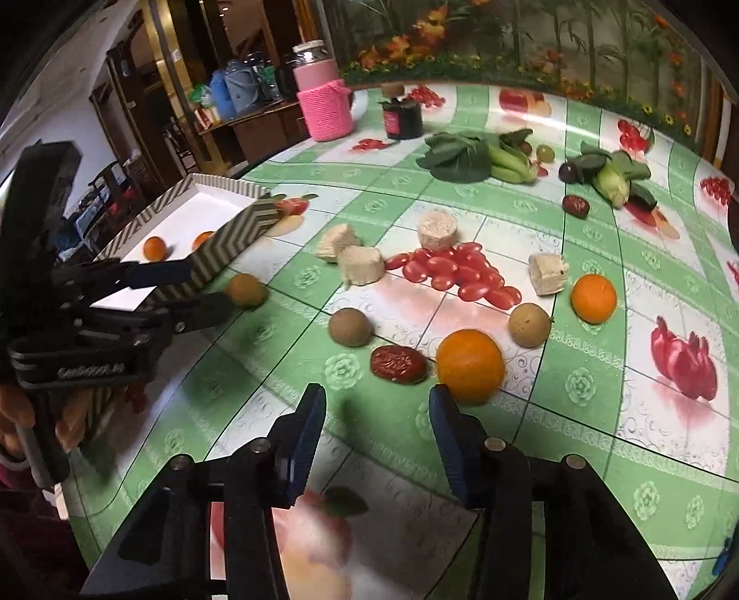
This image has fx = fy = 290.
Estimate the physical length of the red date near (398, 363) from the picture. 29 mm
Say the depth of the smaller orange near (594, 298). 130 mm
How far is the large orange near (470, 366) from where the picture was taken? 114 mm
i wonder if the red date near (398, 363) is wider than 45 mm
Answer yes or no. no
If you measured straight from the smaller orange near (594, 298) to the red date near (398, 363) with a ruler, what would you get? 121 mm
